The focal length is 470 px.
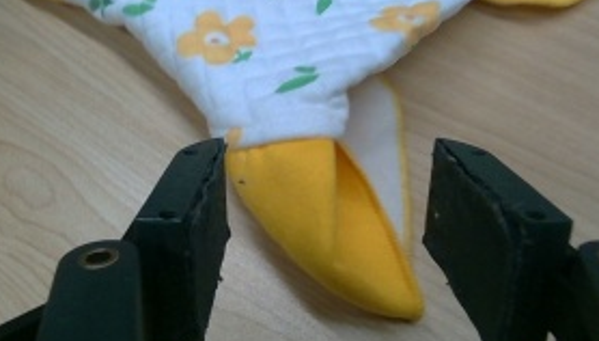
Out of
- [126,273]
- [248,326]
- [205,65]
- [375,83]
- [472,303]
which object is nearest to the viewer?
[126,273]

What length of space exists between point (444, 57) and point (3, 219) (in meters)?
0.183

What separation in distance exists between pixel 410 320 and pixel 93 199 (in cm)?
11.3

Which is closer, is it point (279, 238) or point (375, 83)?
point (279, 238)

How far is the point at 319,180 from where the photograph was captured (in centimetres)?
14.0

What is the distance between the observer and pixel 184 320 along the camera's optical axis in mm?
75

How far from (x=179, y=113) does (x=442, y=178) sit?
12.0 cm

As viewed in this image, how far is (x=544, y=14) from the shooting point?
217 mm

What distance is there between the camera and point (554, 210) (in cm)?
7.3

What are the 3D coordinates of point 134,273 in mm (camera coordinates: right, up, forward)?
(-22, -14, 64)

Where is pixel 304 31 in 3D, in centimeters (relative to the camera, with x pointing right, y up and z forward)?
(0.2, 5.2, 17.2)

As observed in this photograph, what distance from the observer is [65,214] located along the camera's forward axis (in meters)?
0.161

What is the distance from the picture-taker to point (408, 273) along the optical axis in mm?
143

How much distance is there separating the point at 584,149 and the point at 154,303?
165mm

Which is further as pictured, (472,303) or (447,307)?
(447,307)

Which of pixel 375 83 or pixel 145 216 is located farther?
pixel 375 83

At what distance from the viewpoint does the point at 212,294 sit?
85 millimetres

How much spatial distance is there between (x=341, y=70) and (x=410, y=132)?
4.0 centimetres

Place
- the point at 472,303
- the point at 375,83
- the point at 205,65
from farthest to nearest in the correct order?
the point at 375,83
the point at 205,65
the point at 472,303

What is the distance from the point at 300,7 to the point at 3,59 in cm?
13.6

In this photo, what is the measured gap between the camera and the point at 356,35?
17.0 centimetres

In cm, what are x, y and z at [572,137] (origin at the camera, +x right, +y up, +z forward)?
(10.2, 1.3, 17.8)

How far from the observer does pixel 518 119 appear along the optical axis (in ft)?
0.597
